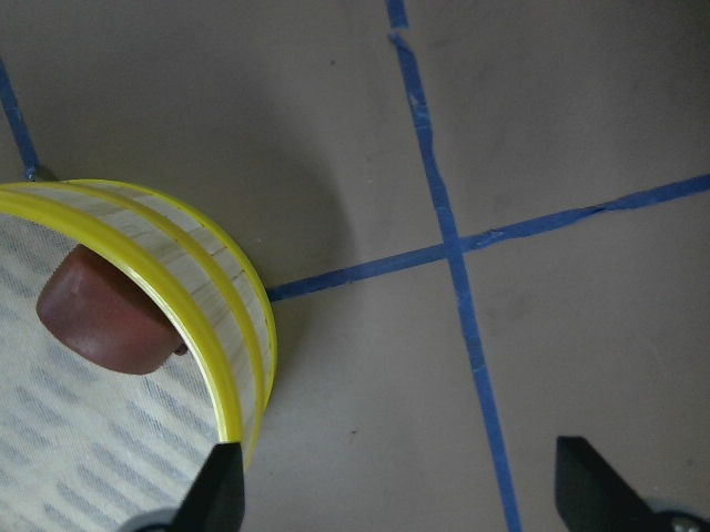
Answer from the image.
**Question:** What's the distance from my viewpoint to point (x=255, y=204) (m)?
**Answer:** 0.318 metres

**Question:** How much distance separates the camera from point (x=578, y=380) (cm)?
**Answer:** 33.0 centimetres

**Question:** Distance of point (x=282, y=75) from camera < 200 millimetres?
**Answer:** no

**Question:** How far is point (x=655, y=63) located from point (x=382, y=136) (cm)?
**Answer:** 15.8 centimetres

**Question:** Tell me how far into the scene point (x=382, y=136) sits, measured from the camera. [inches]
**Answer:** 12.0 inches

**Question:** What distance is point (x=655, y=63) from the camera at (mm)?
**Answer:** 289 millimetres

